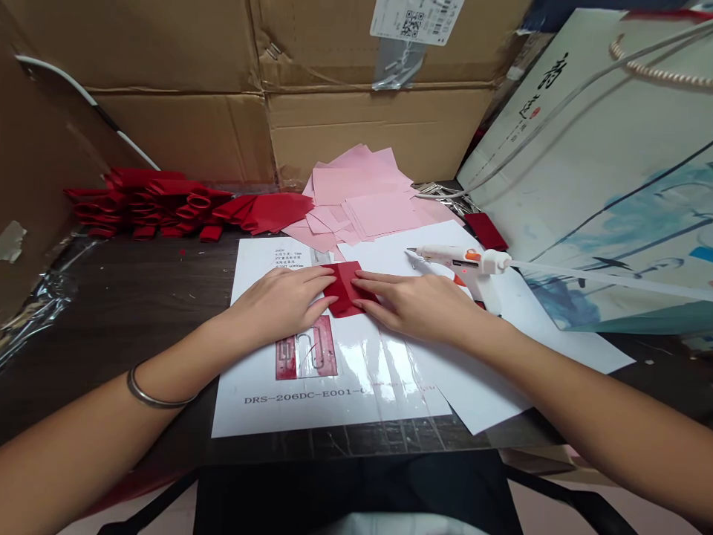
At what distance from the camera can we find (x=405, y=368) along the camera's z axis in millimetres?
250

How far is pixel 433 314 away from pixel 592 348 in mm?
206

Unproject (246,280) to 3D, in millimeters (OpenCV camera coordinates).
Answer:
(-143, 22, 290)

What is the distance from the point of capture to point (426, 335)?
232 mm

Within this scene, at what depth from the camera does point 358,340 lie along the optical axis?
0.262m

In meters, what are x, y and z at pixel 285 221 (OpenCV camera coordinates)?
(-0.110, -0.094, 0.352)

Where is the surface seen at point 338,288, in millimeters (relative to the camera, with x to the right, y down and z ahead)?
(-25, 36, 303)

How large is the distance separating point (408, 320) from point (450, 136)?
43.3 centimetres

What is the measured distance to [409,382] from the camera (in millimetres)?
243

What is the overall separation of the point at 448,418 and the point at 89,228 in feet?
1.789

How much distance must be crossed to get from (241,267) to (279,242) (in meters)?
0.075

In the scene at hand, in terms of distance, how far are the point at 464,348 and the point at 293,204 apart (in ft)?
1.061

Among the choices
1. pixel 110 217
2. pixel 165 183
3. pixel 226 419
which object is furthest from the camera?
pixel 165 183

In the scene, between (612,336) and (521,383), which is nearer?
(521,383)

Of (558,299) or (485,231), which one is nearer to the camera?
(558,299)

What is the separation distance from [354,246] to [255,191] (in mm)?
218

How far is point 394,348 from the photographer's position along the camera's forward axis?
0.861 feet

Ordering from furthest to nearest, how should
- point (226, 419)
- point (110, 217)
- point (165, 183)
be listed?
1. point (165, 183)
2. point (110, 217)
3. point (226, 419)

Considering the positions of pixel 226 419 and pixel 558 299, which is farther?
pixel 558 299

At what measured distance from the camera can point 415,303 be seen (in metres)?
0.232

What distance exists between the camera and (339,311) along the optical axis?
0.919 feet

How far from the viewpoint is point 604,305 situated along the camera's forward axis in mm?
275

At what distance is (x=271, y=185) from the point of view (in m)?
0.383
